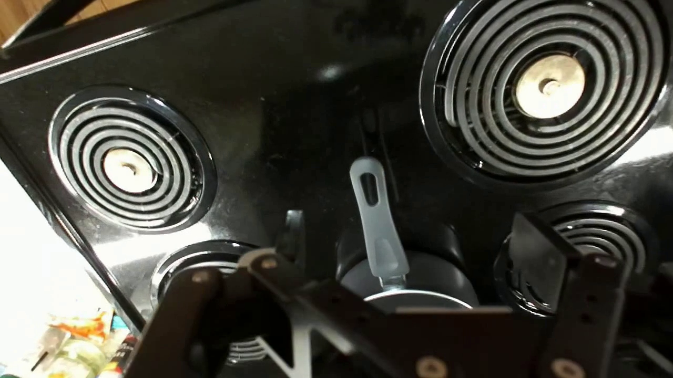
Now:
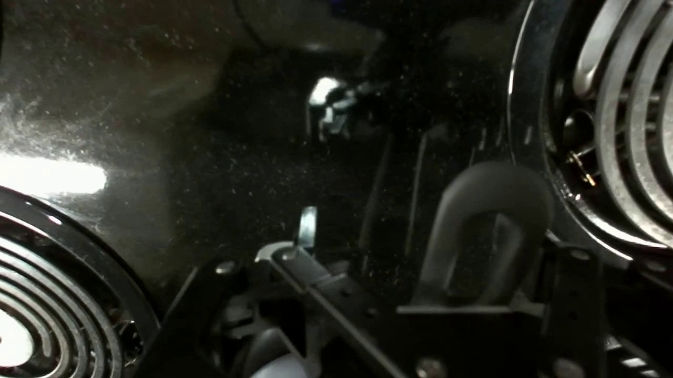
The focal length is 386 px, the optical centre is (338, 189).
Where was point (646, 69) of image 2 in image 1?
[473, 113]
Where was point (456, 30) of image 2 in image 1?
[395, 119]
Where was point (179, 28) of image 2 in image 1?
[285, 153]
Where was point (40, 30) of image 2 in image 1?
[231, 171]
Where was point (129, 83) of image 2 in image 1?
[270, 179]
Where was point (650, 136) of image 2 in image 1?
[490, 135]
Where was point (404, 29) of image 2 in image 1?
[374, 125]
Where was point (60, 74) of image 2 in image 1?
[241, 185]
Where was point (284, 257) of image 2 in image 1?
on the gripper
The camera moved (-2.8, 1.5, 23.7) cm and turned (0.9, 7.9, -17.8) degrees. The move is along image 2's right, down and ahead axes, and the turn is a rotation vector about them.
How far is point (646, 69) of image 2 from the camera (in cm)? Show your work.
In image 1: (473, 113)
Lens distortion: small
Without the rotation = (473, 113) rotated by (-0.9, -7.9, 17.8) degrees = (431, 157)
Shift in x = 431 - 646 = -215 px
Pixels from centre = 431 - 338 = 93 px
Depth = (focal length * move right - pixels from centre * move ahead) / shift = (386 * (-2.8) - 93 * 23.7) / (-215) = (-1080.8 - 2204.1) / (-215) = -3284.9 / (-215) = 15.3 cm
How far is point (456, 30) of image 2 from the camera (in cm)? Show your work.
In image 1: (395, 119)
Lens distortion: small
Without the rotation = (395, 119) rotated by (-0.9, -7.9, 17.8) degrees = (360, 138)
Shift in y = 138 - 30 = 108 px
Pixels from centre = 138 - 189 = -51 px
Depth = (focal length * move down - pixels from centre * move ahead) / shift = (386 * 1.5 - (-51) * 23.7) / 108 = (579 - (-1208.7)) / 108 = 1787.7 / 108 = 16.6 cm
